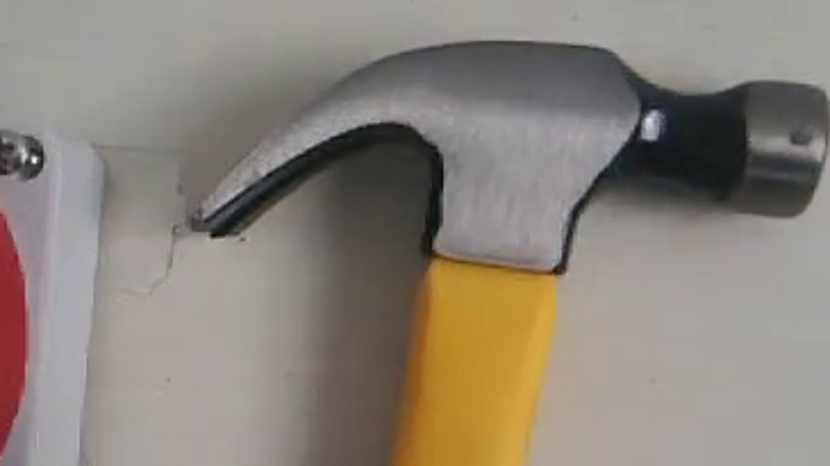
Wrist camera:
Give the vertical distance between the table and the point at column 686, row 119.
It's 2.3 cm up.
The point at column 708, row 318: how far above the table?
It's 0.0 cm up.
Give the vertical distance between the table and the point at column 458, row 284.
Its height is 2.3 cm.
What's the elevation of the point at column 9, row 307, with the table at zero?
It's 3.9 cm up.
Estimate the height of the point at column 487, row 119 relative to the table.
Its height is 2.5 cm.
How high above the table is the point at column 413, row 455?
It's 2.2 cm up.
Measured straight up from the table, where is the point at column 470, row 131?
Its height is 2.5 cm.
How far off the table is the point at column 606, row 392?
Its height is 0.0 cm.
